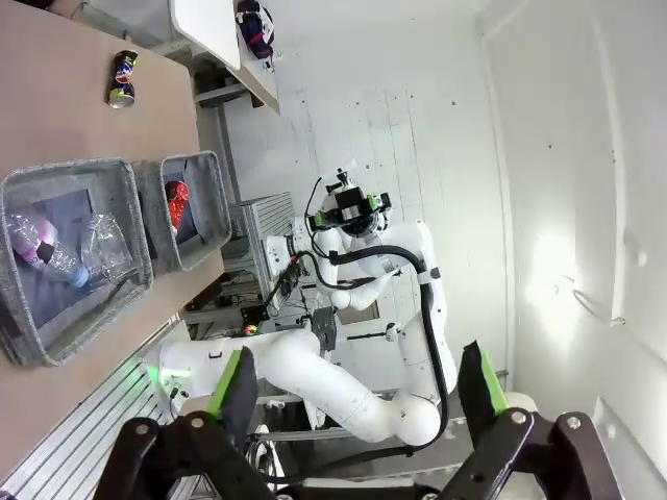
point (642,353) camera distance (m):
1.576
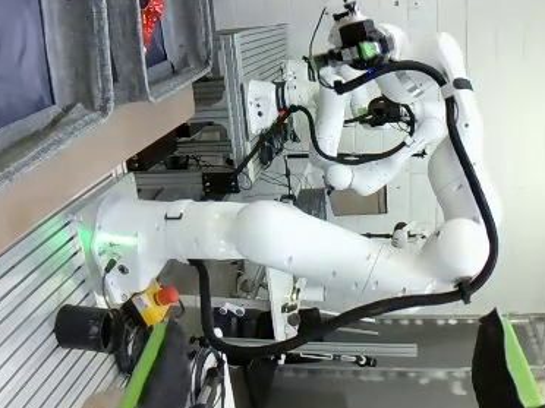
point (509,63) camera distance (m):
3.324
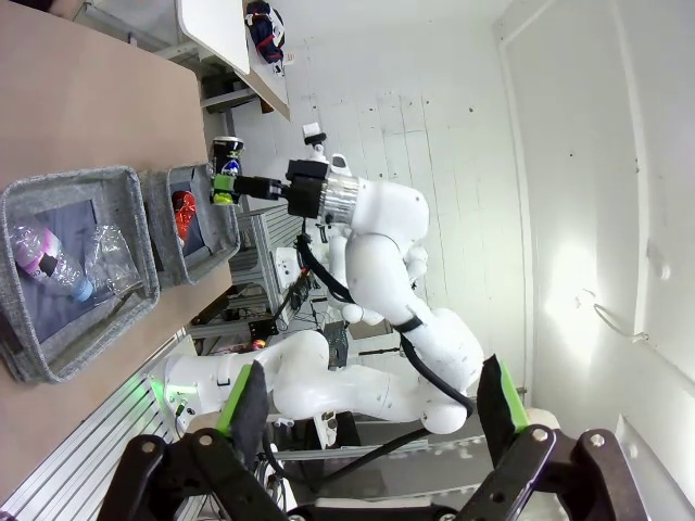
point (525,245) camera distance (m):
3.579
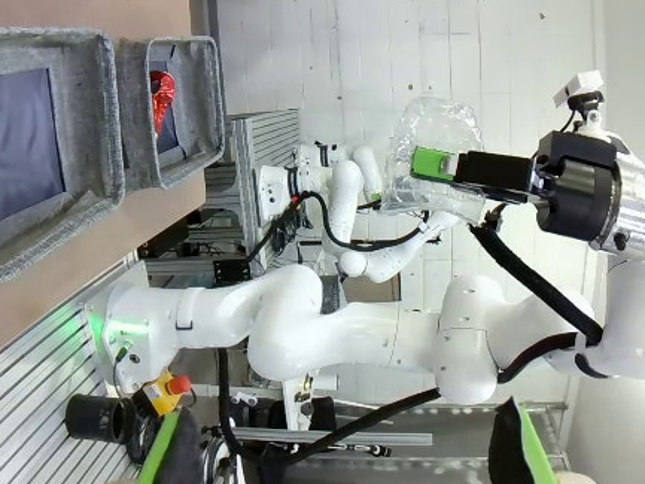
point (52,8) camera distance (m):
0.584
